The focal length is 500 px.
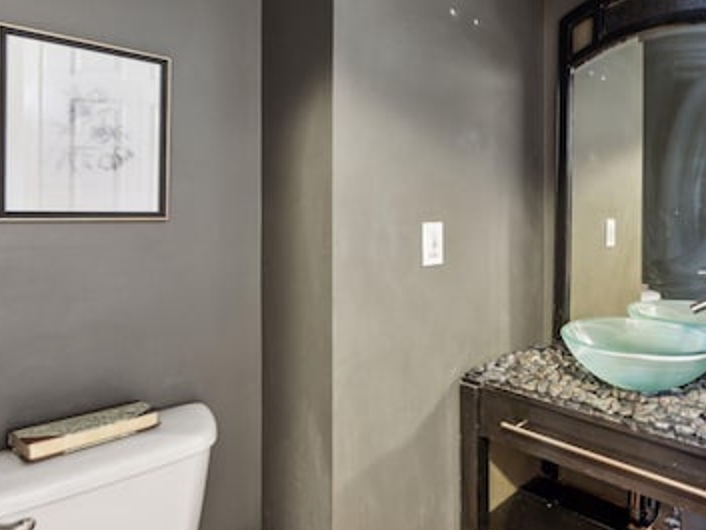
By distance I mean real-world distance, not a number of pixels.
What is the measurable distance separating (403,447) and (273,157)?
34.6 inches

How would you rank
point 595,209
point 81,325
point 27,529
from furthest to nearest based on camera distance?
1. point 595,209
2. point 81,325
3. point 27,529

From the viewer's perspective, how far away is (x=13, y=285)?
1.23m

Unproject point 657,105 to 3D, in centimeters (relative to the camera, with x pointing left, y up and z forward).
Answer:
(-95, 50, 136)

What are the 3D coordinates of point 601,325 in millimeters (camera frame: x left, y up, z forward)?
(-805, -197, 1521)

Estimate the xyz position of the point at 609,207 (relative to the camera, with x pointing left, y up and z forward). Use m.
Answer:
(-0.87, 0.19, 1.54)

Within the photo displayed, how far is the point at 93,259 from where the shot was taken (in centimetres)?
131

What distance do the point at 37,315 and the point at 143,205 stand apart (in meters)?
0.30

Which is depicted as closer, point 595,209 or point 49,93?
point 49,93

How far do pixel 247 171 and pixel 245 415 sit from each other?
69 centimetres

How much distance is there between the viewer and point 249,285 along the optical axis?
60.8 inches

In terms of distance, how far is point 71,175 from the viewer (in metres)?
1.25

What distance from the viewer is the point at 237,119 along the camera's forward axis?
1463mm

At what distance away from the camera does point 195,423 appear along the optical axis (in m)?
1.33

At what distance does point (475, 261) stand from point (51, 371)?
1.07 meters

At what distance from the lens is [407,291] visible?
1.41 meters

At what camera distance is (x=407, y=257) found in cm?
139

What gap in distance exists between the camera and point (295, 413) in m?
1.46

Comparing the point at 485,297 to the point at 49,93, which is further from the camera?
the point at 485,297

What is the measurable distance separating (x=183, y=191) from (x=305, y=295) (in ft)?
1.35

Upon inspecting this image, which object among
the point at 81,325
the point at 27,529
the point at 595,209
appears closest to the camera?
the point at 27,529

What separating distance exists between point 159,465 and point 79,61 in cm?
89

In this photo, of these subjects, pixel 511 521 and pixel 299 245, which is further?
pixel 511 521
